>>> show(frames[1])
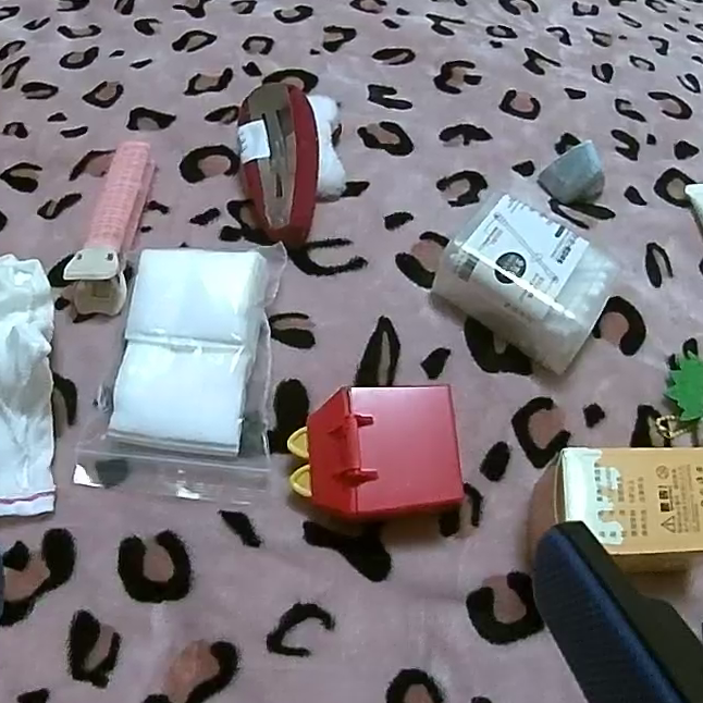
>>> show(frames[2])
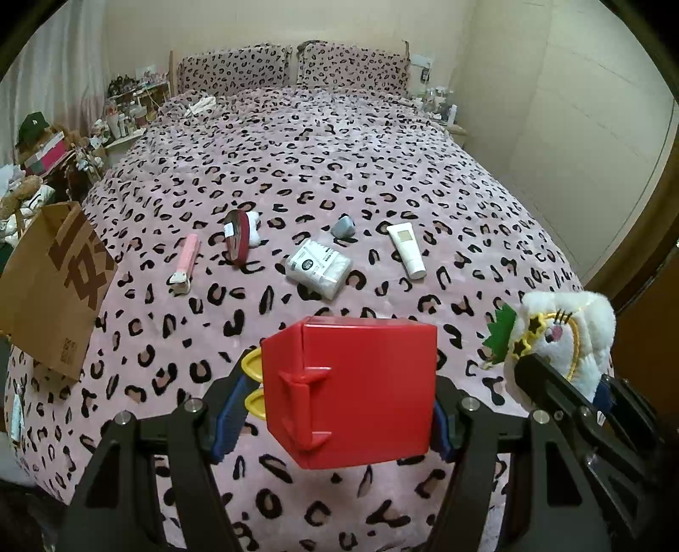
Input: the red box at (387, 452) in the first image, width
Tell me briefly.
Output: The red box at (387, 452) in the first image: about 6 centimeters.
